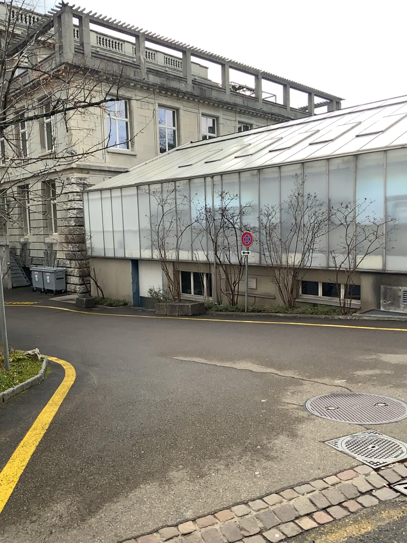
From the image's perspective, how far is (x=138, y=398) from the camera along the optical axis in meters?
4.70

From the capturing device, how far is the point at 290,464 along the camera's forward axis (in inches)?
123

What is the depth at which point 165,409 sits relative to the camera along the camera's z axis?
4.35 metres

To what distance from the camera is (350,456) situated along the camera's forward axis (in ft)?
10.5

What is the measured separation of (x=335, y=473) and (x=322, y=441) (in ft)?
1.58

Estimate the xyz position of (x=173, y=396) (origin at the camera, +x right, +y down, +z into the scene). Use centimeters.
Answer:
(-30, 138, 475)

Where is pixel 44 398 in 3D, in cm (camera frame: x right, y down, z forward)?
(-166, 140, 474)

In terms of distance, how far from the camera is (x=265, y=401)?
4.48 m

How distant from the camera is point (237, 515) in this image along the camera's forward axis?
2549mm

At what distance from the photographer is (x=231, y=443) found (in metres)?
3.50

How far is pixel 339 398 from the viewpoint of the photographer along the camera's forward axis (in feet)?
14.6

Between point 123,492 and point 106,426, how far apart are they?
3.83 feet

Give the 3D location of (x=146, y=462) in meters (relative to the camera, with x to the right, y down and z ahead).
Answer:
(-0.40, 1.40, 3.20)

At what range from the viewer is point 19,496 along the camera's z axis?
9.23ft
